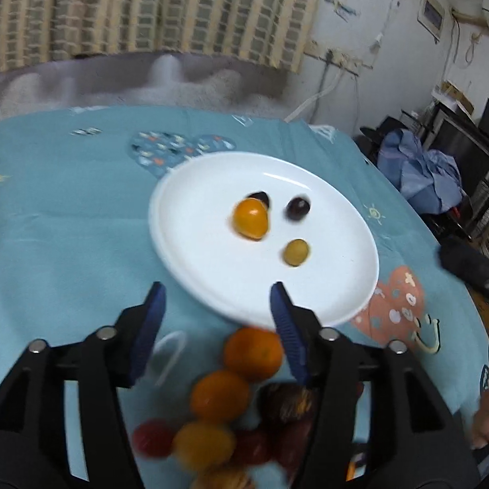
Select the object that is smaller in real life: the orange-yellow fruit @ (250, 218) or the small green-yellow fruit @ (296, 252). the small green-yellow fruit
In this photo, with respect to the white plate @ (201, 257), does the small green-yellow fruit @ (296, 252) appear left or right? right
